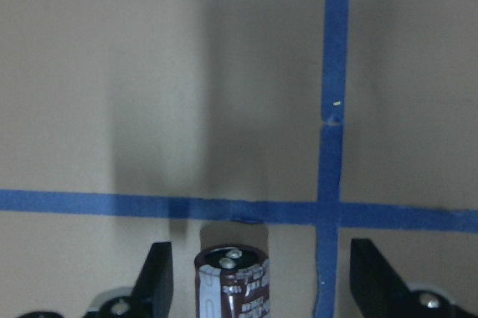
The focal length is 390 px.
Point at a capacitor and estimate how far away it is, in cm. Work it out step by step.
Pixel: (231, 281)
Edges: (195, 281), (269, 281)
Apparent span = 269 - 195 = 74 px
Physical span ≈ 2.9 cm
Depth = focal length × physical span / apparent span = 390 × 2.9 / 74 = 15.3 cm
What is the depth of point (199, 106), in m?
0.173
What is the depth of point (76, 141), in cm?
17.6
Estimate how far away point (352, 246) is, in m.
0.148
